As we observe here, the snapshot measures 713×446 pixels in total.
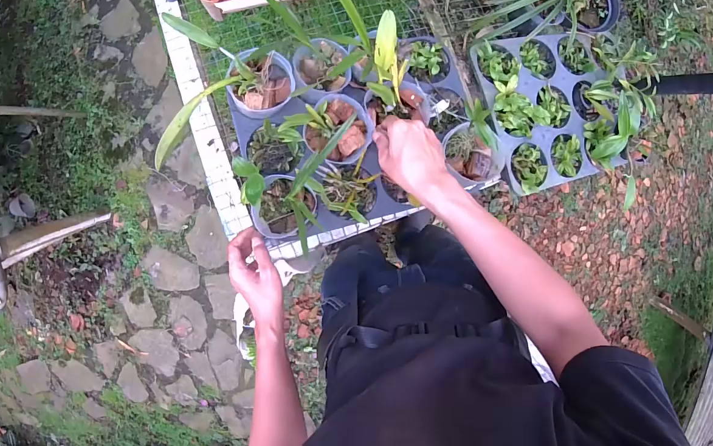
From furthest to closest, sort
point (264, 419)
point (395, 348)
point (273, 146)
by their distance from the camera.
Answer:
point (273, 146) → point (264, 419) → point (395, 348)

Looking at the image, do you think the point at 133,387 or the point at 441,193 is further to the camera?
the point at 133,387

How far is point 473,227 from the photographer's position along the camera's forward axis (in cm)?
41.4

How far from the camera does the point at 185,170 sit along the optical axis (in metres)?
1.215

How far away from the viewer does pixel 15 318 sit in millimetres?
1203

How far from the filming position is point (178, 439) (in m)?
1.386

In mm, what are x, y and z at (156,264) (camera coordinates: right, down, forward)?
(-750, 145, 1260)

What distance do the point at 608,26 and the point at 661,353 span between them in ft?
6.615

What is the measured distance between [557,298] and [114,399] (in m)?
1.780

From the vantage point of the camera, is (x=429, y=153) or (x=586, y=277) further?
(x=586, y=277)

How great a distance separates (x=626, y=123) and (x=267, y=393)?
28.62 inches

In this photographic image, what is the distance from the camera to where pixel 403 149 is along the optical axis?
1.514 feet

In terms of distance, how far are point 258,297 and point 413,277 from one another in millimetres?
262

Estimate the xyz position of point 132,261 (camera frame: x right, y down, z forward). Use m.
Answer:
(-0.860, 0.136, 1.253)

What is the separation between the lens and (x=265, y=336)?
0.492 metres

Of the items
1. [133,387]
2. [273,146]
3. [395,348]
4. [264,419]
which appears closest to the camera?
[395,348]

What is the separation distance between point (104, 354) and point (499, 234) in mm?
1617

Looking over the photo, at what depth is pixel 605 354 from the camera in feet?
0.919

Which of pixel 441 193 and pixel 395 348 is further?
pixel 441 193

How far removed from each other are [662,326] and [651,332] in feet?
0.268

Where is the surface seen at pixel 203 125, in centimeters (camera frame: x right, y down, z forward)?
(-27.0, -18.1, 61.9)

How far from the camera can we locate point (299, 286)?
1351 millimetres

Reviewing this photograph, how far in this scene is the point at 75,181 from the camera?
1173 millimetres
